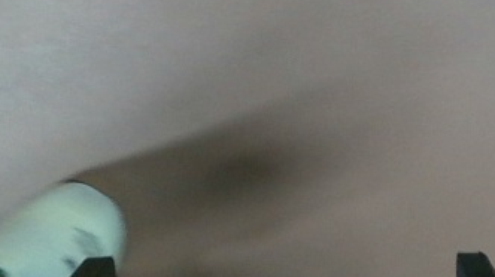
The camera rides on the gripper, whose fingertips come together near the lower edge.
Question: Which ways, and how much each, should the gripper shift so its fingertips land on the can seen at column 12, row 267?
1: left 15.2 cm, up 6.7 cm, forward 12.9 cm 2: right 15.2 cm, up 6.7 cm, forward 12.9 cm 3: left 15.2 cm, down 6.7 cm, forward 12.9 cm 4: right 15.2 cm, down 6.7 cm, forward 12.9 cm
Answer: 3

